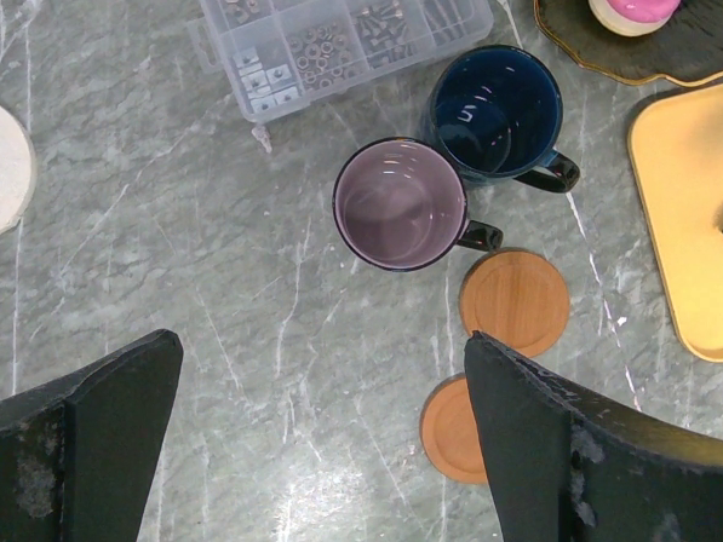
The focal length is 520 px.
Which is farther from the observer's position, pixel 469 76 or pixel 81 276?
pixel 81 276

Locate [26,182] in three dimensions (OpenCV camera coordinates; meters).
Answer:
(-0.269, -0.071, 0.406)

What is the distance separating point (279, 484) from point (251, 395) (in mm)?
78

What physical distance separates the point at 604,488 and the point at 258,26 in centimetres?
39.6

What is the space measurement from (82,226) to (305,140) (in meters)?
0.196

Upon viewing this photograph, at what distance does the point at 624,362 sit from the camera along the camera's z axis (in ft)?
1.463

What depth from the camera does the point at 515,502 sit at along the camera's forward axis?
0.355 ft

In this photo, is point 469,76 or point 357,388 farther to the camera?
point 357,388

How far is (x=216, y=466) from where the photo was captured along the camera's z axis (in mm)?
425

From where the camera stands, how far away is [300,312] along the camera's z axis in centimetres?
42.9

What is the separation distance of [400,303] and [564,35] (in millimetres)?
245

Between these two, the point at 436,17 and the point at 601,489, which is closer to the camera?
the point at 601,489

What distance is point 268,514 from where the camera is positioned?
0.428 metres

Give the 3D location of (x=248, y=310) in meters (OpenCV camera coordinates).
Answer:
(-0.093, 0.032, 0.426)

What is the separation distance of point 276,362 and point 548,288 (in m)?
0.232

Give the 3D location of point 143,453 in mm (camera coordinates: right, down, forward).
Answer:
(-51, 43, 119)

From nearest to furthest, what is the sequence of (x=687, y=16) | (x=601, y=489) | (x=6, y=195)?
(x=601, y=489)
(x=6, y=195)
(x=687, y=16)

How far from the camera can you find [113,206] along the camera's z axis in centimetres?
41.9

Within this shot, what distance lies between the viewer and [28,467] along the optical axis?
0.075 meters

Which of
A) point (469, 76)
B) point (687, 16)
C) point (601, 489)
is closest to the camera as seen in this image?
point (601, 489)

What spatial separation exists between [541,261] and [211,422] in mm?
303

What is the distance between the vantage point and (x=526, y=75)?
369mm

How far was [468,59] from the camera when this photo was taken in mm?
352
